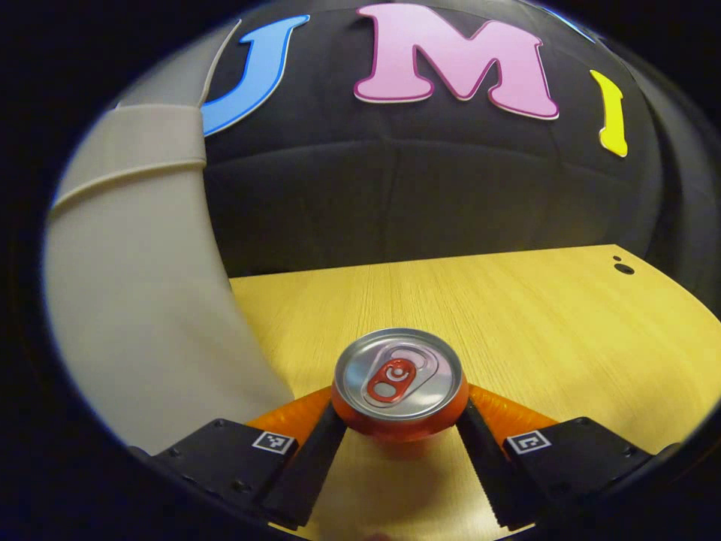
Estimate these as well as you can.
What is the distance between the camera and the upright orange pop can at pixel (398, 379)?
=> 102 mm
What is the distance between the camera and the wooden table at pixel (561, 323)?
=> 234 mm
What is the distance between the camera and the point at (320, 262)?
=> 474 mm
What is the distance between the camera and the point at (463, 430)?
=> 91 mm
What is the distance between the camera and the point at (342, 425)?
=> 108 mm
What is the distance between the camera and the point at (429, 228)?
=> 412 mm
